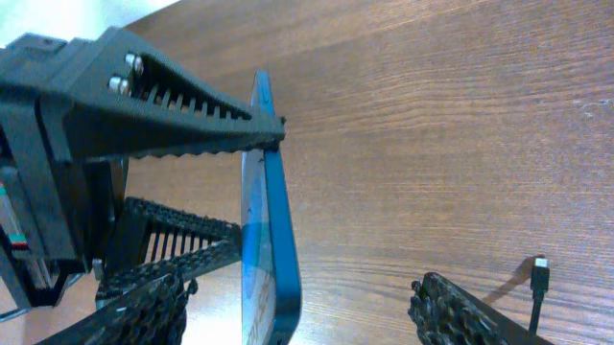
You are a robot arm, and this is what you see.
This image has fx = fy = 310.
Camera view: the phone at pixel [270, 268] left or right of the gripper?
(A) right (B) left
(B)
